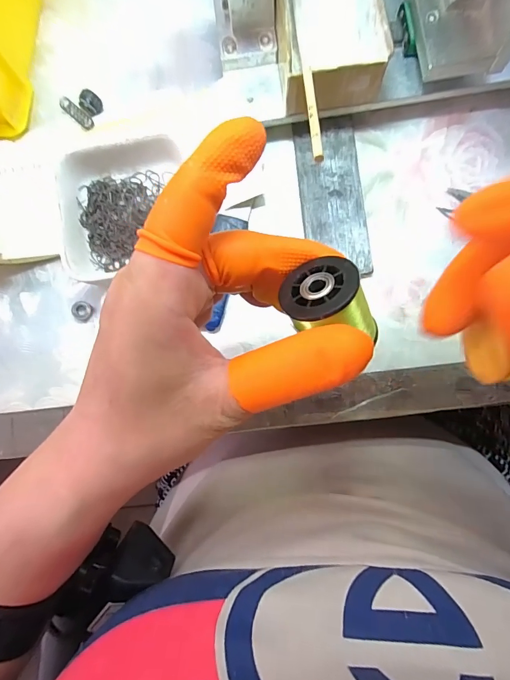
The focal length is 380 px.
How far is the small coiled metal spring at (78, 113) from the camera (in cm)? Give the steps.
Edge pixels: (60, 98), (93, 128)
Physical size ≈ 2.9 cm
Apparent size = √((93 - 60)² + (128 - 98)²) = 45 px
Distance from the camera = focal length · physical size / apparent size = 380 · 2.9 / 45 = 24.5 cm
